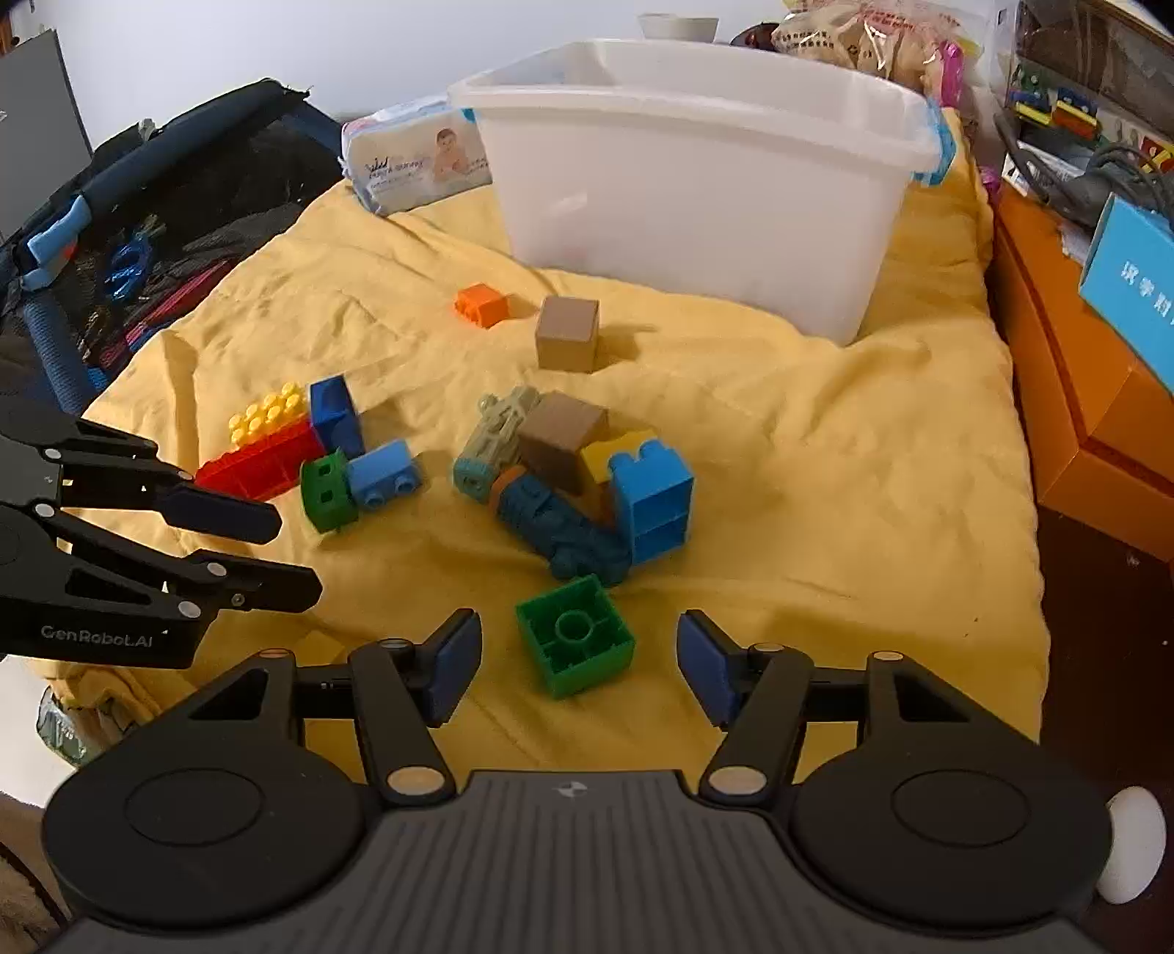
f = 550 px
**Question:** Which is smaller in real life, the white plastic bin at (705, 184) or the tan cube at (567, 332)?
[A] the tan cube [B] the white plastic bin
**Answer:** A

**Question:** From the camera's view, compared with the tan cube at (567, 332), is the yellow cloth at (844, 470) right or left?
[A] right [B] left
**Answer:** A

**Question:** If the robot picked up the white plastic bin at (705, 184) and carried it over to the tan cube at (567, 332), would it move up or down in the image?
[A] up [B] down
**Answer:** B

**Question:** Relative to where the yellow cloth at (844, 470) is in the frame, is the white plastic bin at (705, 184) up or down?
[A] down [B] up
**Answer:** B

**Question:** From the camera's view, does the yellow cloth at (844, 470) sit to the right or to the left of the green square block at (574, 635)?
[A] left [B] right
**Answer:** B

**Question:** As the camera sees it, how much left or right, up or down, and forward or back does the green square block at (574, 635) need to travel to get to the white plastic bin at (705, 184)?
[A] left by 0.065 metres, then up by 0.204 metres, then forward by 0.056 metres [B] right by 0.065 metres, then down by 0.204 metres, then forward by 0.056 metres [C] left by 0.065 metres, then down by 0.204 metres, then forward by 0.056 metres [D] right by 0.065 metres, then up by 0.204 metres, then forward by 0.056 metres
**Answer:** D

